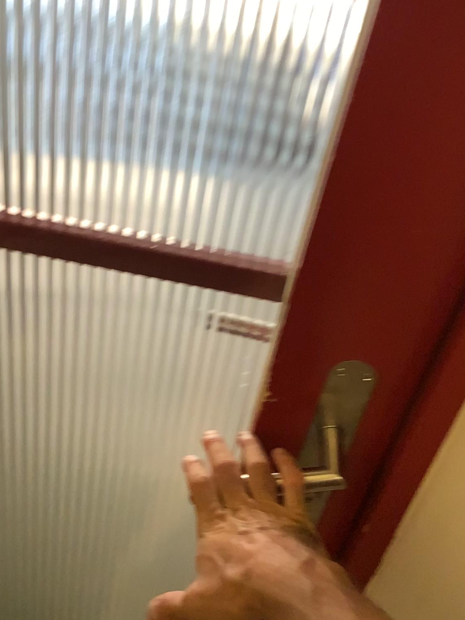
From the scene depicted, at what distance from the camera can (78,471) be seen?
1727 mm

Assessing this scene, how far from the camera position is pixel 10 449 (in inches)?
68.4

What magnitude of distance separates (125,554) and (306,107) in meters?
1.04

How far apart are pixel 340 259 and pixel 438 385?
0.12 meters

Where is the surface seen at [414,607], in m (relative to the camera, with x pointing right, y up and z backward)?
(0.14, -0.23, -0.51)

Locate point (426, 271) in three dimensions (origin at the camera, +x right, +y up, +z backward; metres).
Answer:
(0.14, 0.03, -0.47)

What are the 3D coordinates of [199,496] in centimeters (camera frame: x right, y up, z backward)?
(-3, -15, -54)

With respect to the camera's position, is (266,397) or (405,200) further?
(266,397)

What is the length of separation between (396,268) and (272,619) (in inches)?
9.7

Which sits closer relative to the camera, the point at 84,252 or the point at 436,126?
the point at 436,126

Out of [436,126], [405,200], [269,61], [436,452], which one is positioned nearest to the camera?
[436,126]

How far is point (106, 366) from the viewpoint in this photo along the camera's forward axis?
2058mm

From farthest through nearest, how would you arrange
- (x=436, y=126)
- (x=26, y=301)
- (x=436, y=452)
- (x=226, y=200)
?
(x=26, y=301) → (x=226, y=200) → (x=436, y=452) → (x=436, y=126)

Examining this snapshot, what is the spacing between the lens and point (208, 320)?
1365mm

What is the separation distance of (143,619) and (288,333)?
3.35ft

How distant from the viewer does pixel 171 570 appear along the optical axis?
47.2 inches

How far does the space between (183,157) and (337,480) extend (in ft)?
2.76

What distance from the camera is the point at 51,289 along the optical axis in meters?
2.33

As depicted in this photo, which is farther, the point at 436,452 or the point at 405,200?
the point at 436,452

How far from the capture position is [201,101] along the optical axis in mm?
1143

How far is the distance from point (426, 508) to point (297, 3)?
0.76 meters

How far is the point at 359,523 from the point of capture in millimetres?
620

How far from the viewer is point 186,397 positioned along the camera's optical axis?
6.50 ft
